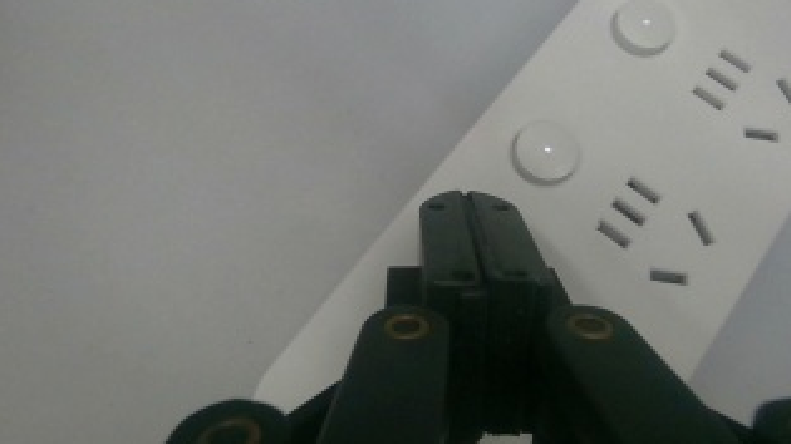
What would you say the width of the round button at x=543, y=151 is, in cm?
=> 1.5
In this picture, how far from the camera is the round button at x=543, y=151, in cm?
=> 12.7
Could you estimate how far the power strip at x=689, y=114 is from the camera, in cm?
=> 13.1
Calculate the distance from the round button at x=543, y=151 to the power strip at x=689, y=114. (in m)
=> 0.038
